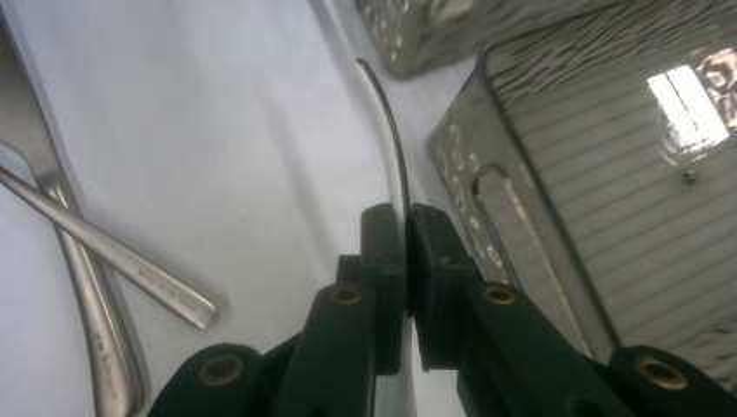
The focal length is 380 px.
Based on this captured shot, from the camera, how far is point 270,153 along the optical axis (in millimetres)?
187

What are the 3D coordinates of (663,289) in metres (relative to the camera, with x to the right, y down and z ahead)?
(0.153, 0.042, 0.195)

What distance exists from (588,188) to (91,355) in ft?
0.816

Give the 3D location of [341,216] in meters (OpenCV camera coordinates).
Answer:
(-0.013, 0.004, 0.186)

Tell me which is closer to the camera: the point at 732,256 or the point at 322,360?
the point at 322,360

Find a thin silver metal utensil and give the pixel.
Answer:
[393,131]

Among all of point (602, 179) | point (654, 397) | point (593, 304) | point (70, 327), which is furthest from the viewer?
point (602, 179)

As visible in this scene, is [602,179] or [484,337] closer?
[484,337]

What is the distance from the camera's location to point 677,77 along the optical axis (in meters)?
0.216

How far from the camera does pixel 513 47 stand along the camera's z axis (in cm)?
13.0

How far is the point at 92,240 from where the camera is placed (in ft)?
0.542

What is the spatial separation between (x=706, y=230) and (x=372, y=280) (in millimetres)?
221

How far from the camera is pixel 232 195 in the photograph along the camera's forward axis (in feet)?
0.596

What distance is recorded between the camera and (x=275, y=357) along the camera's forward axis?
63 mm

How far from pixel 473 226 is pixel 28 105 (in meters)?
0.216

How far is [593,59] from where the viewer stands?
0.188 m

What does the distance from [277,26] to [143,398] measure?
188 mm

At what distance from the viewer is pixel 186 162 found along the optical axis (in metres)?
0.182
